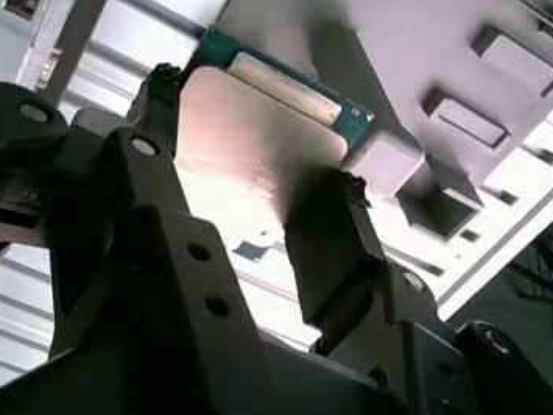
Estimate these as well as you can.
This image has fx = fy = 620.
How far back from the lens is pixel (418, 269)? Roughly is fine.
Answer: 51 centimeters
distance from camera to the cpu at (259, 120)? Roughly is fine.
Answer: 14 centimeters
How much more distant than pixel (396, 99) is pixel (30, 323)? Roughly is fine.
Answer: 10 centimeters
